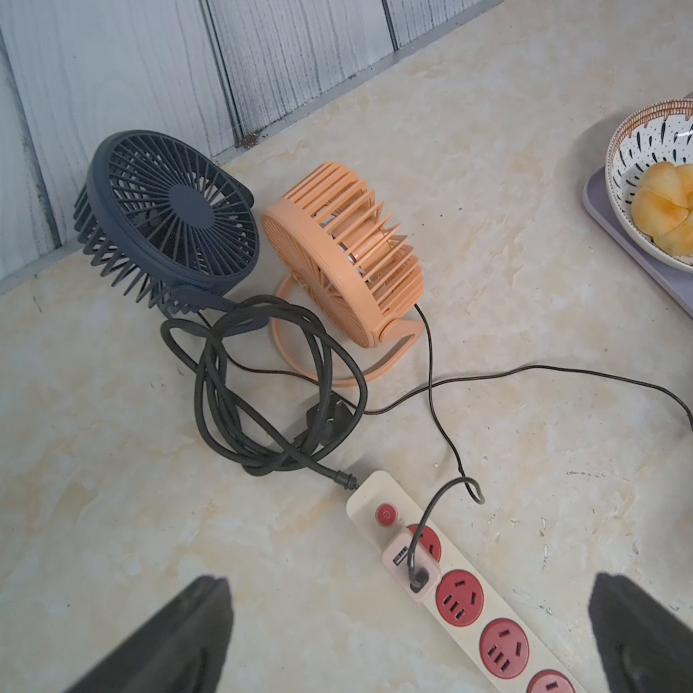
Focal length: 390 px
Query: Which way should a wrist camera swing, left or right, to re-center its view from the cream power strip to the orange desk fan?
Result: left
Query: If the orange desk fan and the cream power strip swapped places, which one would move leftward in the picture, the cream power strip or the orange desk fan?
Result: the cream power strip
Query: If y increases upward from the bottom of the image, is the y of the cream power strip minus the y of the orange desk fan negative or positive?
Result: negative
